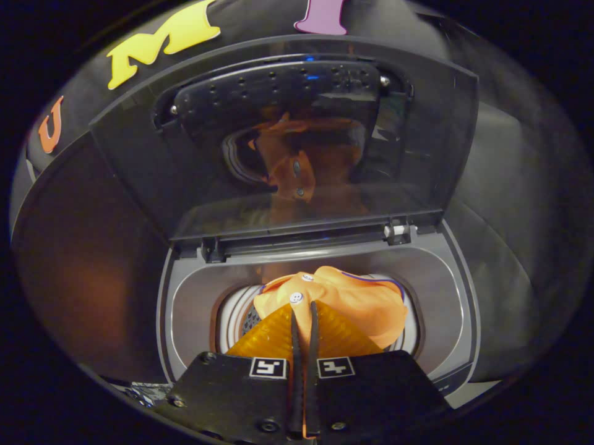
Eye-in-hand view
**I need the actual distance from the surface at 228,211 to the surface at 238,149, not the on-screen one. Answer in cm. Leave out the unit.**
8.2

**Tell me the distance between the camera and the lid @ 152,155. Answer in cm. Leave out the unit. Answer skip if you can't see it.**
14.2

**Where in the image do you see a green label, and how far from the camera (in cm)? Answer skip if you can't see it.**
skip

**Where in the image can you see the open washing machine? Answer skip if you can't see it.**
450,290

